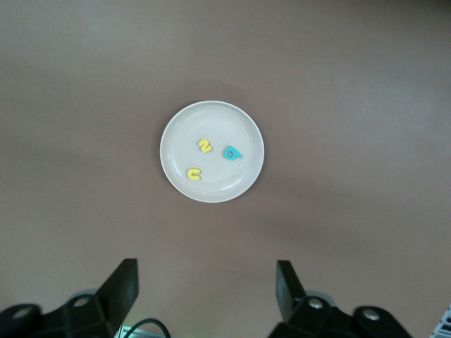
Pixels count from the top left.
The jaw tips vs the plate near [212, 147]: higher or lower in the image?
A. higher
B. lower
B. lower
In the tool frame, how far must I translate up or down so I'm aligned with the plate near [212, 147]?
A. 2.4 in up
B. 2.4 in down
A. 2.4 in up
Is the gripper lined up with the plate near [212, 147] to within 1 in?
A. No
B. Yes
A. No
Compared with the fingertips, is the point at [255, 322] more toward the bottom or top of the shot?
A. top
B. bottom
B. bottom
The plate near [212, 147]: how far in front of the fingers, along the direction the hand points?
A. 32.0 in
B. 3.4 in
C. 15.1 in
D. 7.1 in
C. 15.1 in
